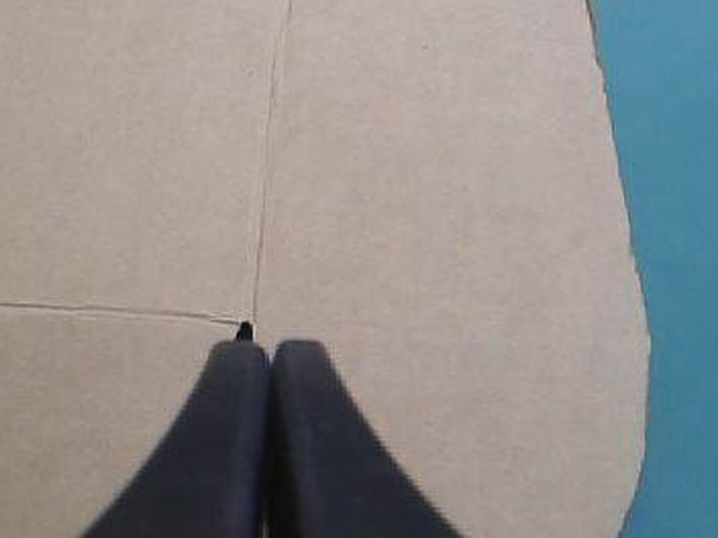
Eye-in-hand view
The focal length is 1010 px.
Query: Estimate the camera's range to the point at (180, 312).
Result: 25.5 cm
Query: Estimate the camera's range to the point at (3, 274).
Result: 25.5 cm
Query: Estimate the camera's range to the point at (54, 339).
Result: 24.9 cm
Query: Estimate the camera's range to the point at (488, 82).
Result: 29.7 cm
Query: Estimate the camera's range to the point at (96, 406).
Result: 24.2 cm
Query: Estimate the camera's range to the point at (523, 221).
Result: 27.6 cm
